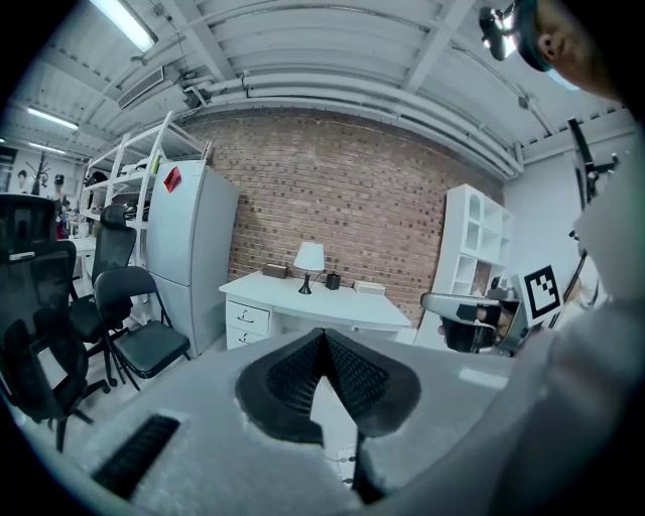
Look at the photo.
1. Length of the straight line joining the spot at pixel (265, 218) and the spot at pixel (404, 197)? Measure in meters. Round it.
approx. 1.40m
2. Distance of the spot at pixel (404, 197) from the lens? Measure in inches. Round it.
approx. 54in
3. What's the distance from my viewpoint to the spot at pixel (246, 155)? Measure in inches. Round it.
approx. 53in
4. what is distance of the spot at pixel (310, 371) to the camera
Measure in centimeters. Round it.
approx. 9cm
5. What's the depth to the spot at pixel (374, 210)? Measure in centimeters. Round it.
approx. 139cm
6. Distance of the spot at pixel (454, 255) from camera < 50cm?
no
